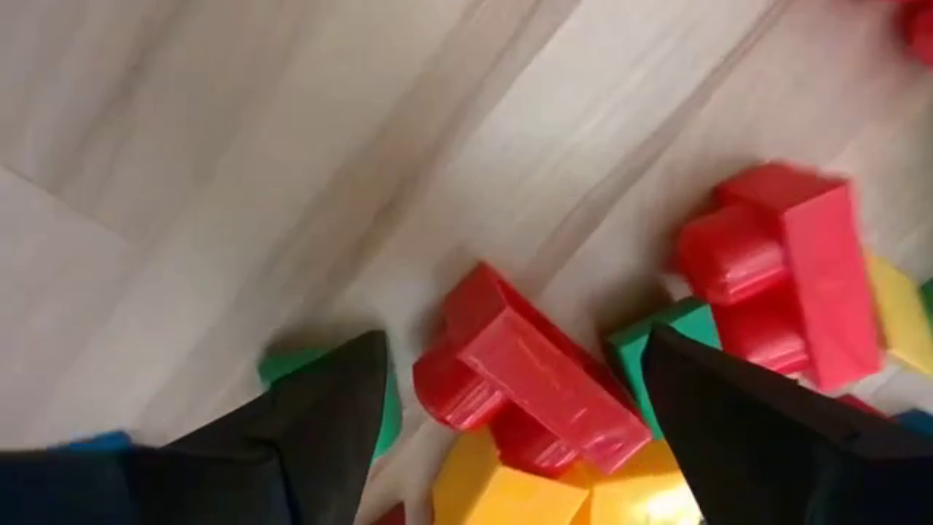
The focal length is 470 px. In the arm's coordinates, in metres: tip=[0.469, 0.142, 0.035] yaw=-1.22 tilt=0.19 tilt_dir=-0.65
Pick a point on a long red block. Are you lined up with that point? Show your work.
Long red block: pixel (528, 371)
Going straight down, the gripper lands at: (507, 335)
Error right in the image ≈ 0.006 m
Error up in the image ≈ -0.010 m
Image right, in the arm's axes = (cos(yaw), sin(yaw)) = (cos(-1.22), sin(-1.22)) = (0.344, -0.939)
Image up, in the arm's axes = (-sin(yaw), cos(yaw)) = (0.939, 0.344)
Move = error right × image right + error up × image up = 0.006 × (0.344, -0.939) + (-0.010) × (0.939, 0.344) = (-0.007, -0.009) m
New position = tip + move = (0.469, 0.142) + (-0.007, -0.009) = (0.462, 0.133) m
Length of the move = √((-0.007)² + (-0.009)²) = 0.011 m
Lined up (within 0.02 m)? 0.011 < 0.02, so yes
